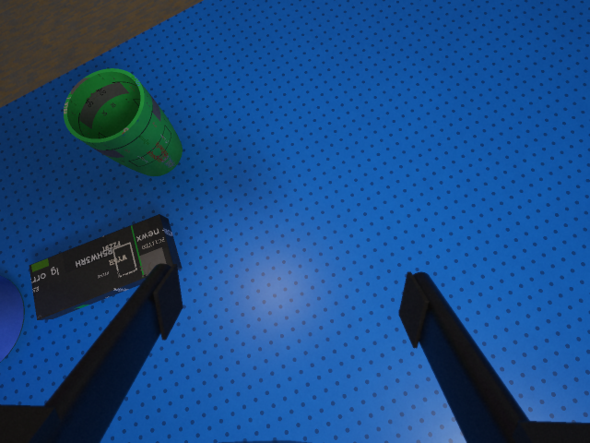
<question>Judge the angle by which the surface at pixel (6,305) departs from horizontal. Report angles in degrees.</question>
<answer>90</answer>
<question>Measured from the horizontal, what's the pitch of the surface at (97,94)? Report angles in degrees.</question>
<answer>89</answer>
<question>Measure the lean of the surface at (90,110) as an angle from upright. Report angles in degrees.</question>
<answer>1</answer>
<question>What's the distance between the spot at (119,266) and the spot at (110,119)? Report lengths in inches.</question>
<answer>4</answer>
